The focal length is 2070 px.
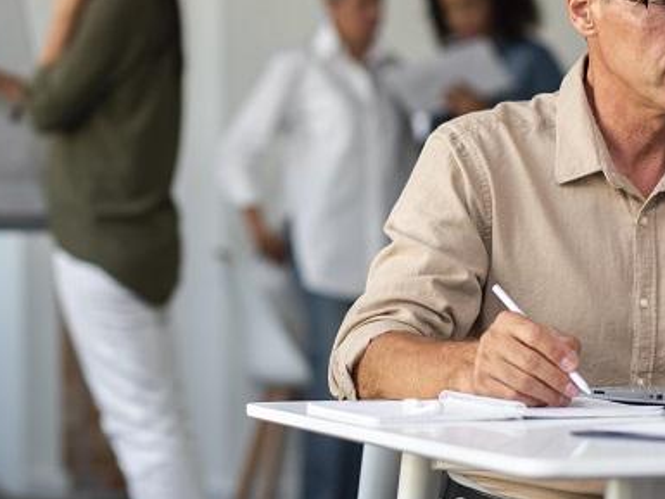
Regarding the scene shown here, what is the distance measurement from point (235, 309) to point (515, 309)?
3.87 m

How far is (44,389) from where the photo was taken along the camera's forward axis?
6.28 metres

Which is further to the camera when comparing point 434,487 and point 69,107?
point 69,107

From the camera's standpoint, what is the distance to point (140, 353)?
3946mm

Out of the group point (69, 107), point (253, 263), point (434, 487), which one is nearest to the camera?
point (434, 487)

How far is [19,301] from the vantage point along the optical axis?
6.30 metres

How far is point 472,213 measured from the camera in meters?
2.18

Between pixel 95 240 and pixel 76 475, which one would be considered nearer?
pixel 95 240

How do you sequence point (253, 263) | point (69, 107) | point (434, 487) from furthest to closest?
point (253, 263)
point (69, 107)
point (434, 487)

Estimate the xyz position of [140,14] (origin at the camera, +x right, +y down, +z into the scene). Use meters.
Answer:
(-0.36, -0.45, 3.93)

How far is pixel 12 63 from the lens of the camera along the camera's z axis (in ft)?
14.2

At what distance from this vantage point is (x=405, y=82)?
4939mm

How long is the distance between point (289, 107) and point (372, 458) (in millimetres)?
3279

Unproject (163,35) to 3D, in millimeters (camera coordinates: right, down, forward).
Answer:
(-325, -411, 3977)

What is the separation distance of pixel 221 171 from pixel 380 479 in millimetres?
3365

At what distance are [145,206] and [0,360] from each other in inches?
105

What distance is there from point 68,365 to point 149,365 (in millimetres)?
2390

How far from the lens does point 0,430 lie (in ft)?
21.6

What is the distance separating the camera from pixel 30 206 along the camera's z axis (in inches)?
168

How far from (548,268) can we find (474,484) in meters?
0.24

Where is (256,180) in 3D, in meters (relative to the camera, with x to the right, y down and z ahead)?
(-0.20, -0.18, 5.43)

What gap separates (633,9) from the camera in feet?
7.06

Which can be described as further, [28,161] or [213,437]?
[213,437]
